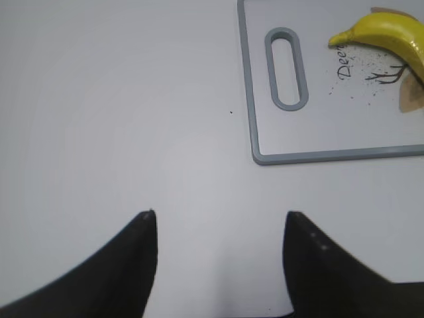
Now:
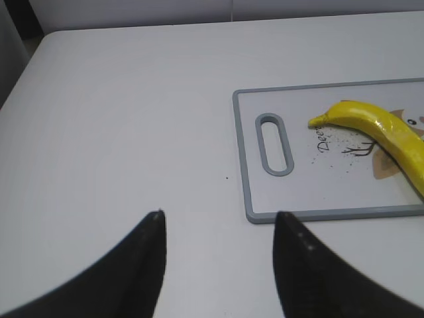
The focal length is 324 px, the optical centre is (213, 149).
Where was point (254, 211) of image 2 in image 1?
[262, 153]
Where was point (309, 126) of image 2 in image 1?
[330, 46]
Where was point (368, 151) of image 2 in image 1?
[396, 77]
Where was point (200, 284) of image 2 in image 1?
[205, 230]
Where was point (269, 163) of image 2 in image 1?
[279, 95]
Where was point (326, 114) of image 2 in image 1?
[352, 29]
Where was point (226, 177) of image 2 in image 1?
[231, 112]
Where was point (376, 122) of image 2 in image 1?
[412, 43]
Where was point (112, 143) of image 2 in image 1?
[99, 69]
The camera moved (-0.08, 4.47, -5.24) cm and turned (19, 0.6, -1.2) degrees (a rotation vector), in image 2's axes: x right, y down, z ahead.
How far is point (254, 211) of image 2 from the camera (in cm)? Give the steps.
Same point in image 1: (262, 153)
Lens distortion: small
With the camera's turn undone = (262, 153) rotated by (-19, -0.6, 1.2) degrees = (260, 266)
Parallax in y = 266 - 211 = 55 px
Pixels from centre = 266 - 149 = 117 px
Depth = (focal length · move down - pixels from centre · move ahead) / parallax = (324 · 4.47 - 117 · (-5.24)) / 55 = (1448.28 - (-613.08)) / 55 = 2061.36 / 55 = 37.5 cm
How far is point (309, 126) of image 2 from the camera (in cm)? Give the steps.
Same point in image 1: (330, 46)
Lens distortion: small
With the camera's turn undone = (330, 46) rotated by (-19, -0.6, 1.2) degrees = (322, 159)
Parallax in y = 159 - 126 = 33 px
Pixels from centre = 159 - 149 = 10 px
Depth = (focal length · move down - pixels from centre · move ahead) / parallax = (324 · 4.47 - 10 · (-5.24)) / 33 = (1448.28 - (-52.4)) / 33 = 1500.68 / 33 = 45.5 cm
